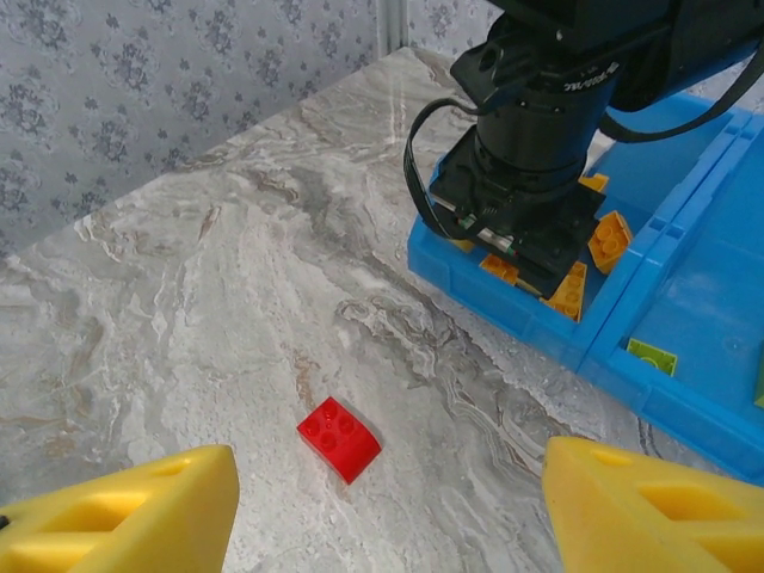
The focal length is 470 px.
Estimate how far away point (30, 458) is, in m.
0.323
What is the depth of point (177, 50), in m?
0.538
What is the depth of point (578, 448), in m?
0.083
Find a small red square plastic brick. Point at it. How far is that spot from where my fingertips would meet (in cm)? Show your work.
Where the fingertips would meet: pixel (388, 463), depth ≈ 9.3 cm
Small red square plastic brick: pixel (330, 430), depth ≈ 30.6 cm
Ahead = object depth - fingertip depth = 30.6 - 9.3 = 21.3 cm
Right of the fingertips ≈ -3.6 cm
Down from the fingertips ≈ 5.9 cm
Straight-line distance = √(ahead² + right² + down²) = √(21.3² + (-3.6)² + 5.9²) = 22.4 cm
